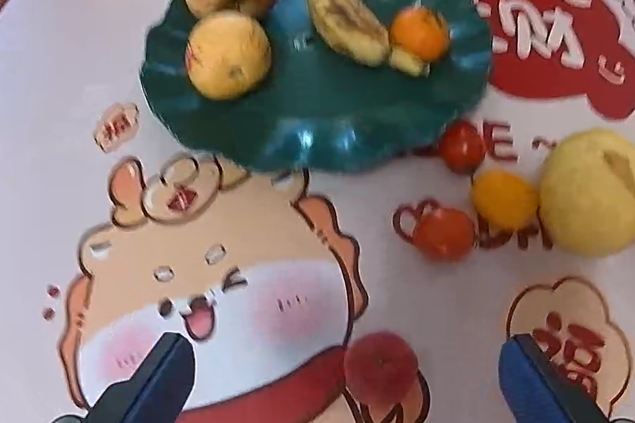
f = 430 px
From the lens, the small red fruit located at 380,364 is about 18 centimetres away.
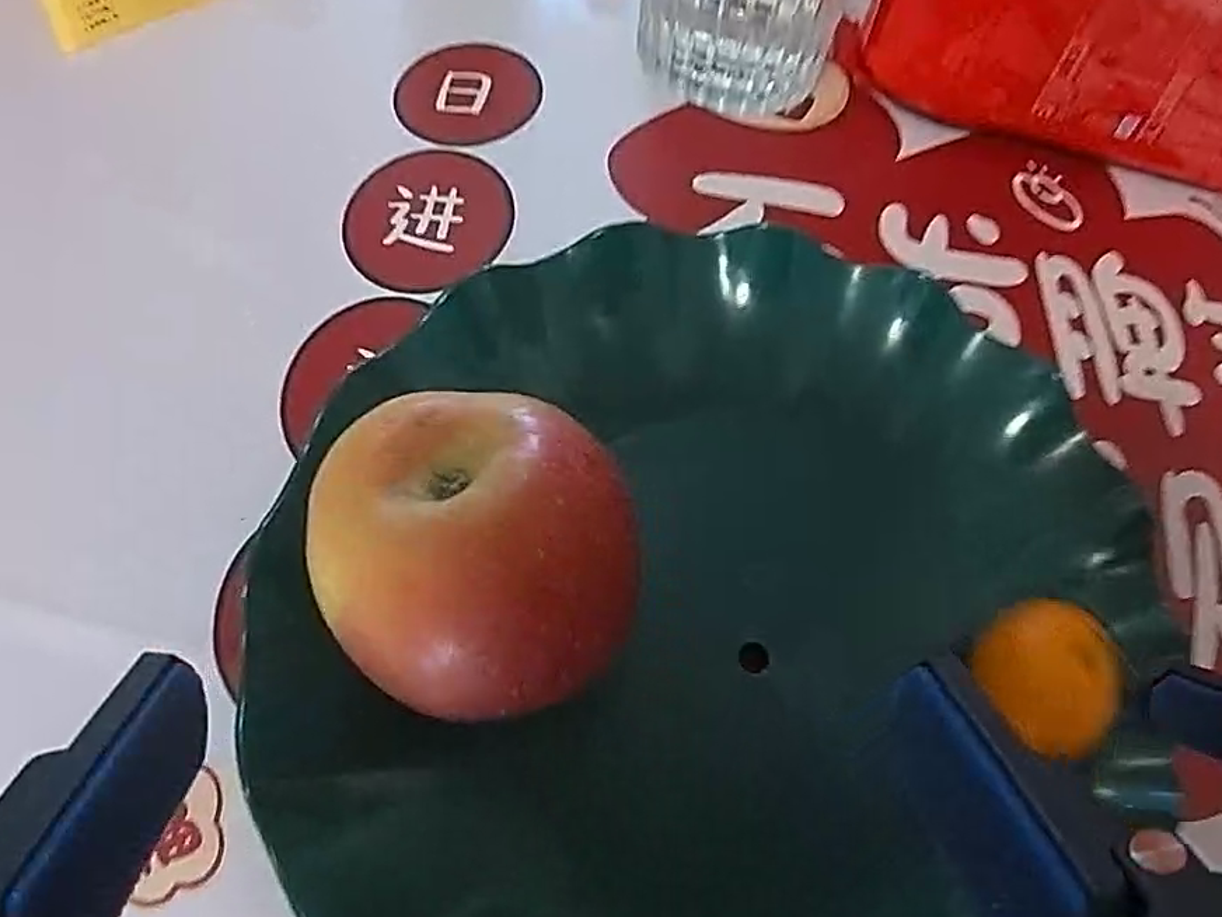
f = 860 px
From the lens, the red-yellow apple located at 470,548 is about 15 centimetres away.
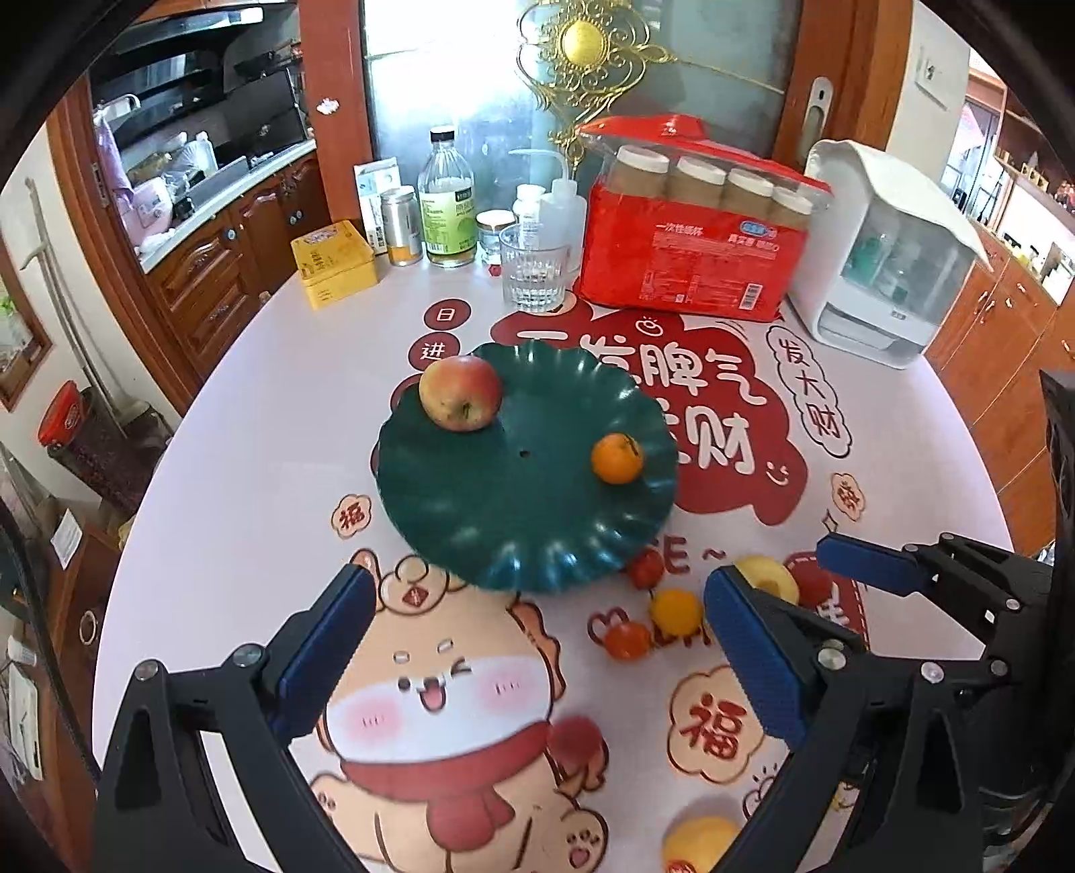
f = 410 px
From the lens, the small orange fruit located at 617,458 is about 31 centimetres away.
